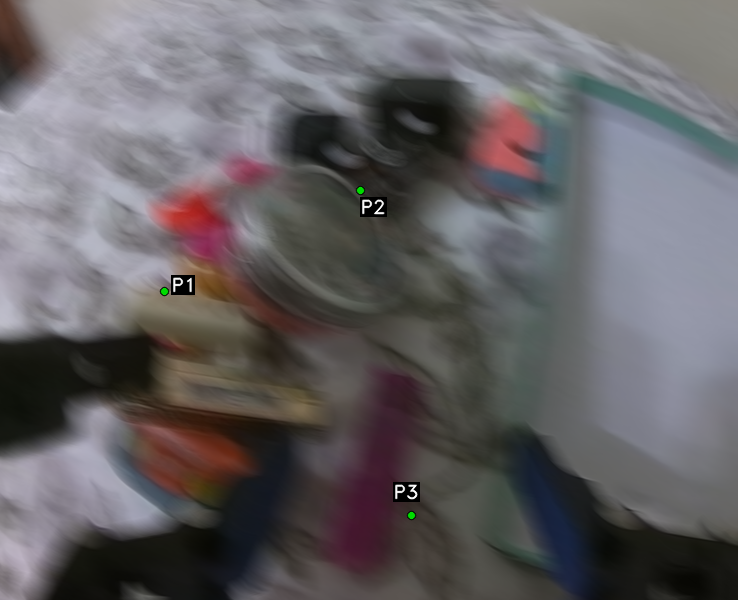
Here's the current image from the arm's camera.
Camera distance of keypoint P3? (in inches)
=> 5.5
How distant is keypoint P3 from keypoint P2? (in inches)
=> 5.5
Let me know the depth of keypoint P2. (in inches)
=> 7.0
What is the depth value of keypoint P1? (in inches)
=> 5.7
